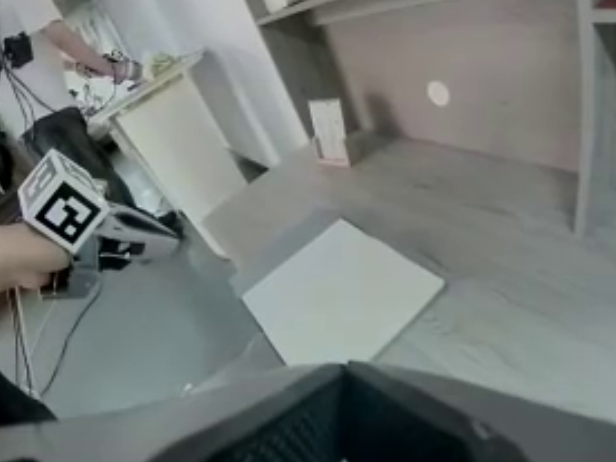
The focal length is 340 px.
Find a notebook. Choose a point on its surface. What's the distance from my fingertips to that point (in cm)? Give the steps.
Where the fingertips would meet: pixel (328, 357), depth ≈ 10.7 cm
Notebook: pixel (342, 286), depth ≈ 46.2 cm
Ahead = object depth - fingertip depth = 46.2 - 10.7 = 35.5 cm
Right of the fingertips ≈ -0.2 cm
Down from the fingertips ≈ 7.0 cm
Straight-line distance = √(ahead² + right² + down²) = √(35.5² + (-0.2)² + 7.0²) = 36.2 cm
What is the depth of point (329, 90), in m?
0.809
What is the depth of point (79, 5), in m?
3.411
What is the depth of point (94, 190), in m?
0.312
